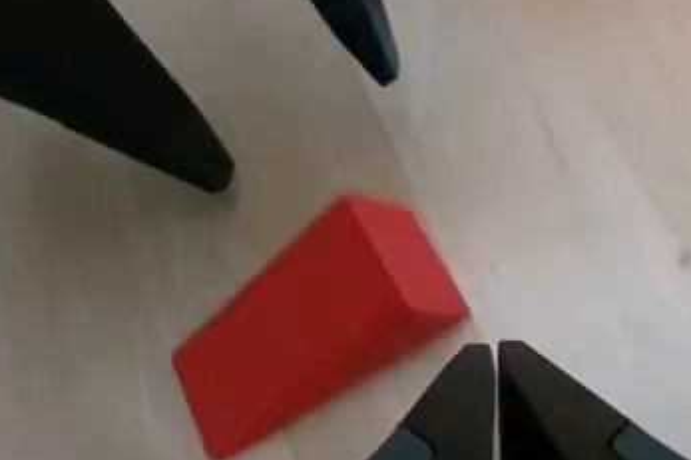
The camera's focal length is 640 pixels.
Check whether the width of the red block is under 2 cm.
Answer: nope
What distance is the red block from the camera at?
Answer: I'd estimate 12.7 cm.
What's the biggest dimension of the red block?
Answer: I'd put the red block at 6.4 cm.
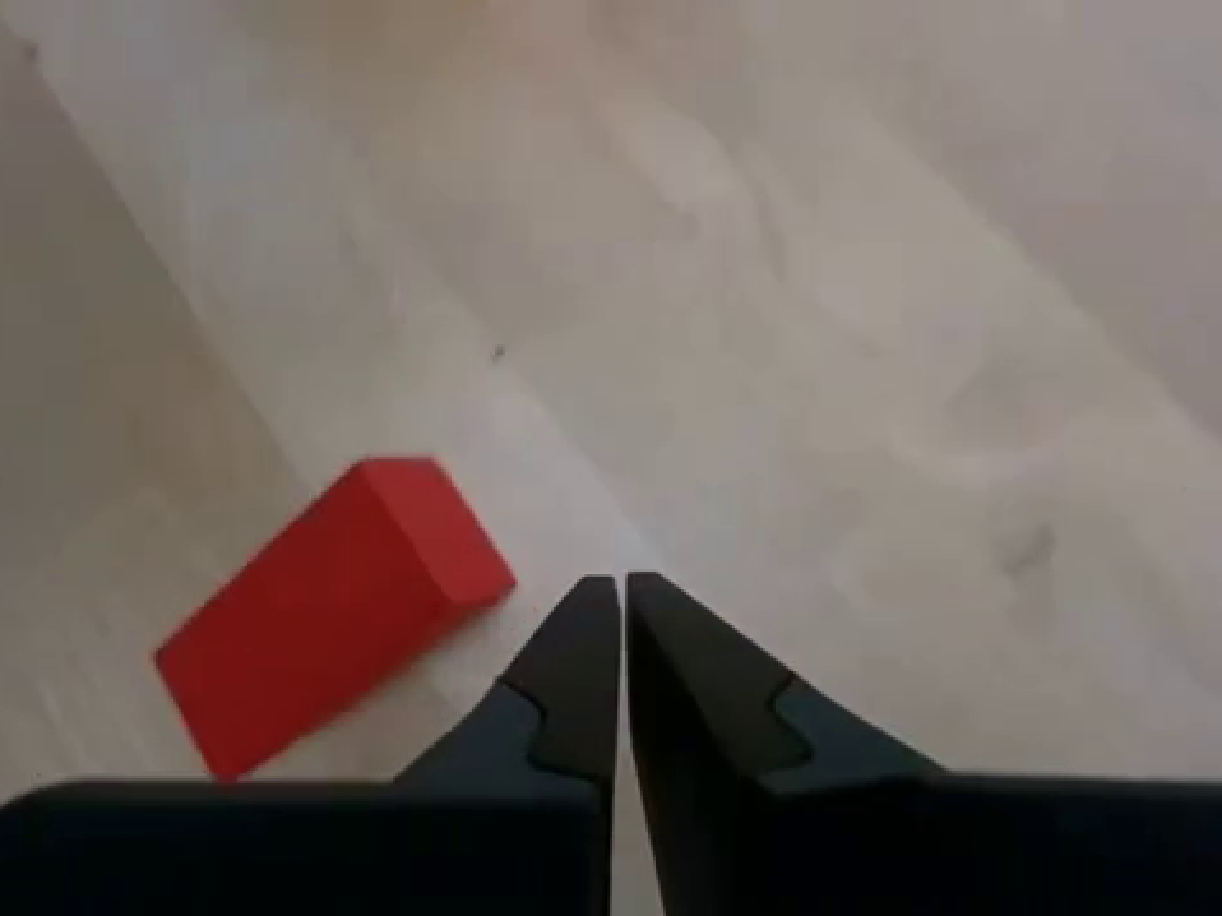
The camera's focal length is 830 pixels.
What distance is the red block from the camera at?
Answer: I'd estimate 13.5 cm.
